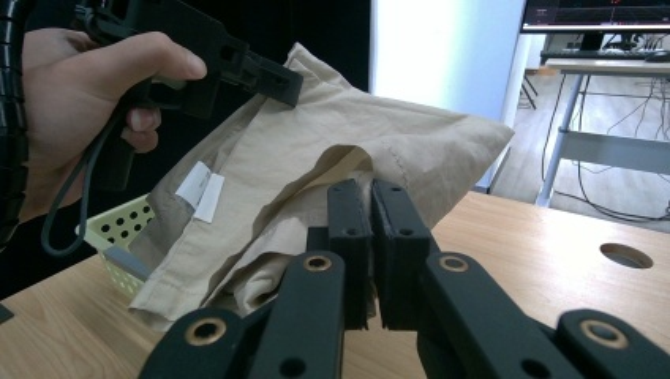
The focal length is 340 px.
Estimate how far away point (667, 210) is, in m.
1.75
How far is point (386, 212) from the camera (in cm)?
8.9
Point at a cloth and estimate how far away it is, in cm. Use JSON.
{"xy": [282, 150], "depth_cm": 22.9}
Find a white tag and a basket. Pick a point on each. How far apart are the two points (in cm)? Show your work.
White tag: at (193, 185), depth ≈ 21.5 cm
Basket: at (114, 226), depth ≈ 35.6 cm
Offset across the image ≈ 14.7 cm
Depth offset = 35.6 − 21.5 = 14.1 cm
Straight-line distance = √(offset across the image² + depth offset²) = √(14.7² + 14.1²) = 20.4 cm
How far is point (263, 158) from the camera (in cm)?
22.6
